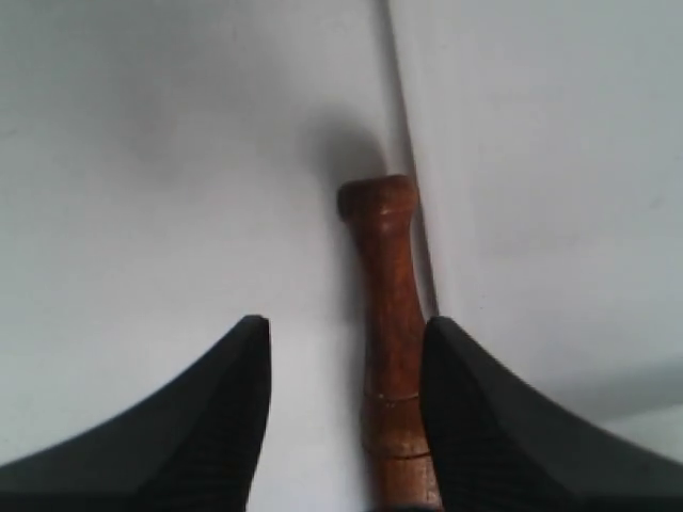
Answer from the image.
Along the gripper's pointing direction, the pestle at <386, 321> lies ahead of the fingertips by 3.9 cm.
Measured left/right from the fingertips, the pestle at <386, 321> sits 1.3 cm right.
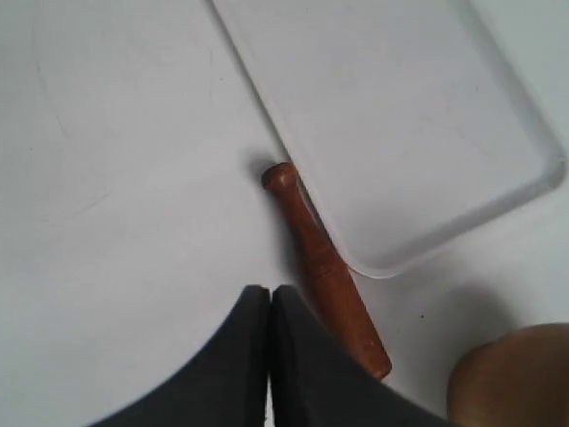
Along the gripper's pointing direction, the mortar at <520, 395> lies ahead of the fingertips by 8.7 cm.
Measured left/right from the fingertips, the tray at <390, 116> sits 9.7 cm right.
